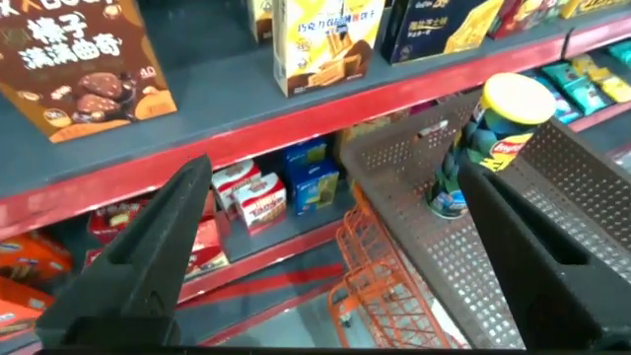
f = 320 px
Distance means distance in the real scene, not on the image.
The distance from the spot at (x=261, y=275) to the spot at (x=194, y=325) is 9.5 in.
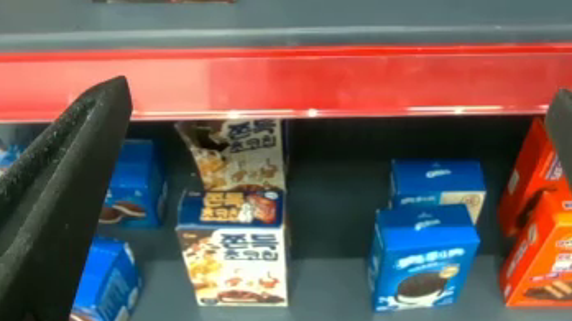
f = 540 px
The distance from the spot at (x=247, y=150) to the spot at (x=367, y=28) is 15.0 in.
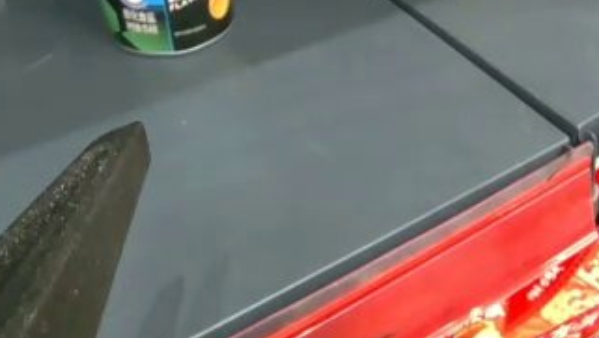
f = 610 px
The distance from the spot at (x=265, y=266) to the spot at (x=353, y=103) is 3.8 in.
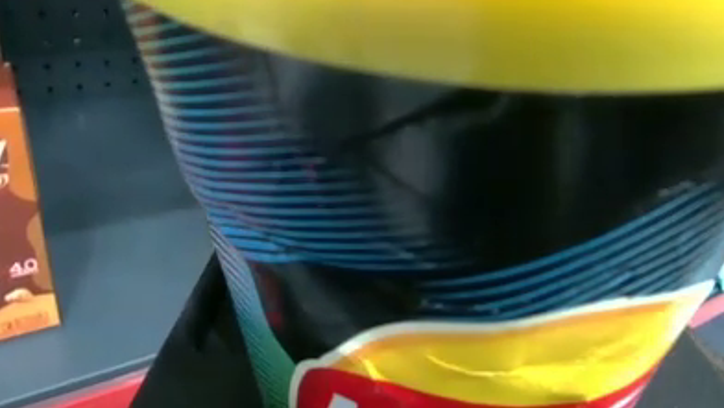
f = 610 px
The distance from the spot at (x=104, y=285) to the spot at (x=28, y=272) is 2.9 in.
